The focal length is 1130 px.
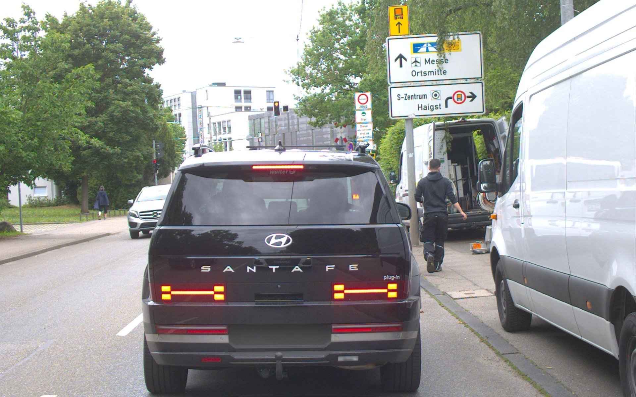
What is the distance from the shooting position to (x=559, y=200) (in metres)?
8.17

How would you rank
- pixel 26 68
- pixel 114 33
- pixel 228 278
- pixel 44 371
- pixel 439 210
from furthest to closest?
pixel 114 33, pixel 26 68, pixel 439 210, pixel 44 371, pixel 228 278

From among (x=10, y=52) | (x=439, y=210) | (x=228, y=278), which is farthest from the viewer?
(x=10, y=52)

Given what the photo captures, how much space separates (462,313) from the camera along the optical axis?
12.7 m

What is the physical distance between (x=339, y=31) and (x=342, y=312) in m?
57.5

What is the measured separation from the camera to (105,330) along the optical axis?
454 inches

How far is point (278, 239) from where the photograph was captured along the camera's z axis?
277 inches

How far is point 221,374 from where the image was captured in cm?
769

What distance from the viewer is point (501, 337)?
34.8ft

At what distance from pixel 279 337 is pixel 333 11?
58669mm

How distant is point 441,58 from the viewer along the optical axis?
78.1ft

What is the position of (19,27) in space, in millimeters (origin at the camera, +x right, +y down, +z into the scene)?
(-9455, -5281, 36187)

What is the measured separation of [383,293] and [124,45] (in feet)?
178

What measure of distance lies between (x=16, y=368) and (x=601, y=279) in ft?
15.7

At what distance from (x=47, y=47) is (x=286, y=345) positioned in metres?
30.8

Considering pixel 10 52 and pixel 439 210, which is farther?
pixel 10 52

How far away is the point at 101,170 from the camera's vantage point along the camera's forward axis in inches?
2366

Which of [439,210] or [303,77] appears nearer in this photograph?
[439,210]

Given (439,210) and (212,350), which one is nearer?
(212,350)

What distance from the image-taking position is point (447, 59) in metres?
23.8

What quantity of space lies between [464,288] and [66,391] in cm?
807

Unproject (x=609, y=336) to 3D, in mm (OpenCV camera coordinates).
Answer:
(1834, 882, 7086)

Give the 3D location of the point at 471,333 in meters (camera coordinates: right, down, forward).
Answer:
(1.56, 1.38, 11.34)
